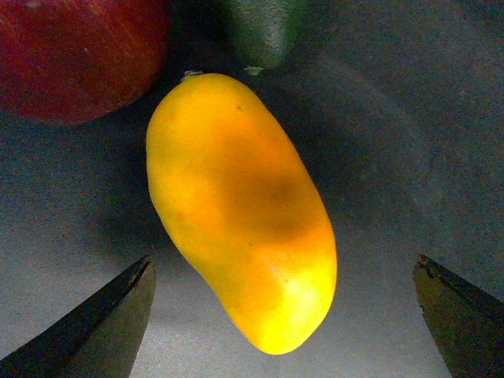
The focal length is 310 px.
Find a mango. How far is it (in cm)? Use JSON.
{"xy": [240, 208], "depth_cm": 10.2}
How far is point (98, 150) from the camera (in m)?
0.138
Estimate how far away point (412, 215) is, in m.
0.178
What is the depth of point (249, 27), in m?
0.122
